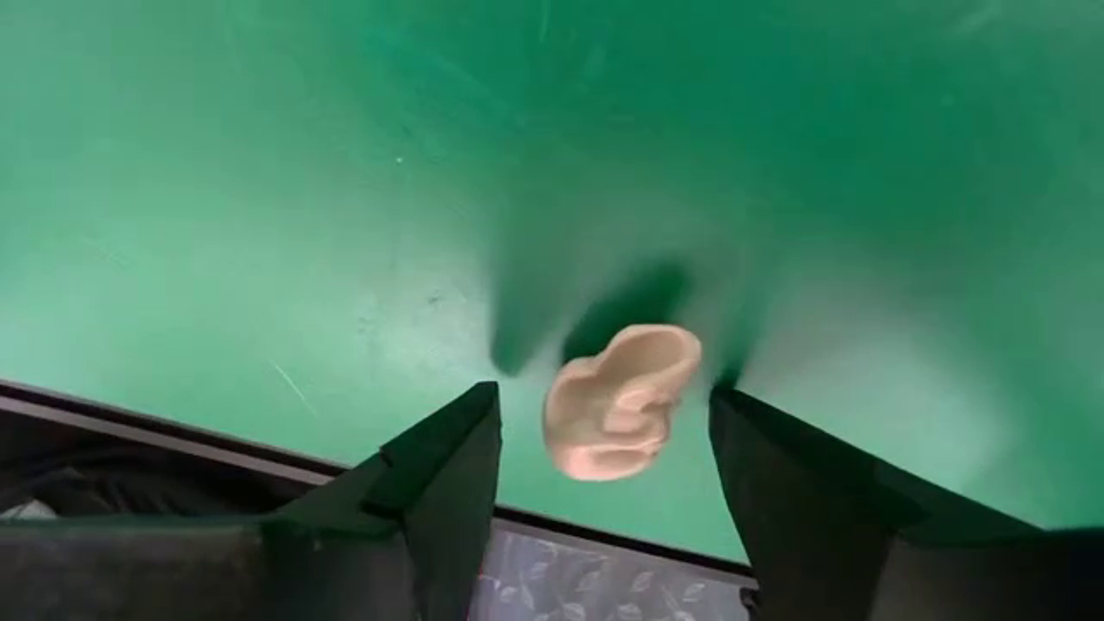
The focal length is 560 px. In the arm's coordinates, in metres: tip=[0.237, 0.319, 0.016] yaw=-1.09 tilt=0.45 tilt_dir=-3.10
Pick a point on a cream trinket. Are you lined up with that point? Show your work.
Cream trinket: pixel (621, 401)
Where the gripper would land: (613, 408)
Error right in the image ≈ 0.002 m
Error up in the image ≈ 0.015 m
Image right, in the arm's axes = (cos(yaw), sin(yaw)) = (cos(-1.09), sin(-1.09)) = (0.462, -0.887)
Image up, in the arm's axes = (-sin(yaw), cos(yaw)) = (0.887, 0.462)
Move = error right · image right + error up · image up = 0.002 · (0.462, -0.887) + 0.015 · (0.887, 0.462) = (0.014, 0.005) m
New position = tip + move = (0.237, 0.319) + (0.014, 0.005) = (0.251, 0.324) m
Distance to move = √(0.014² + 0.005²) = 0.015 m
Lined up (within 0.02 m)? 0.015 < 0.02, so yes
